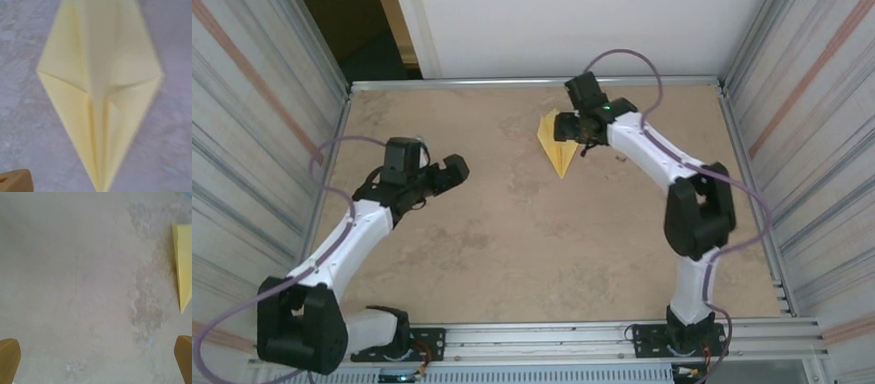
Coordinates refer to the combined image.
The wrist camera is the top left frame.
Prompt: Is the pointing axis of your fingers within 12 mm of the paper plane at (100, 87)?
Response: no

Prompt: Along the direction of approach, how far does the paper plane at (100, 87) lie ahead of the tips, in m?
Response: 0.141

